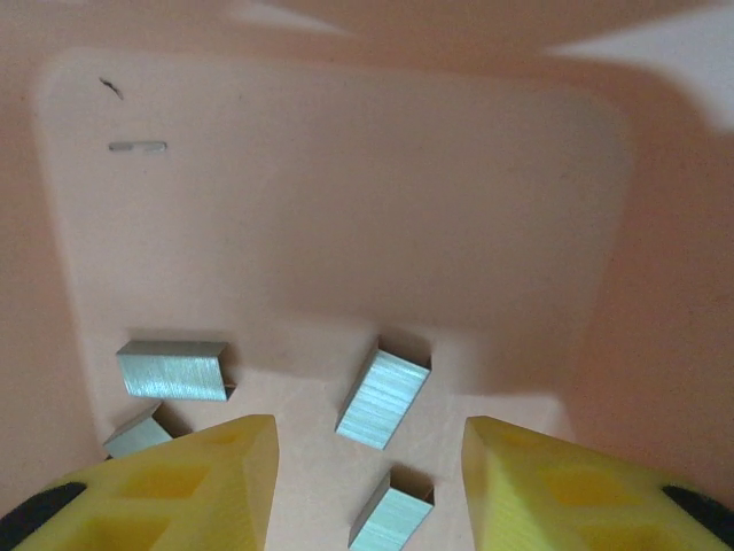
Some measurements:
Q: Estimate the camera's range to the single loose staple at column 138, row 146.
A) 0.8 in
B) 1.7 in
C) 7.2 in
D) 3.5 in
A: D
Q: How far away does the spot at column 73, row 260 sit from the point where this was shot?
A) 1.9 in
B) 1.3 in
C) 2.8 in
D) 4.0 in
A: D
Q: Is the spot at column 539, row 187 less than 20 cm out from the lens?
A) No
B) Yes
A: B
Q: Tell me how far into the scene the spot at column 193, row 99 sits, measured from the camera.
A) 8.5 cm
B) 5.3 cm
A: A
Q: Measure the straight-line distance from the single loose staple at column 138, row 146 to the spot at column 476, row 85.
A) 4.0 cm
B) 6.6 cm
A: B
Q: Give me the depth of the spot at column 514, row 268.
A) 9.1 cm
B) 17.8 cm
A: A
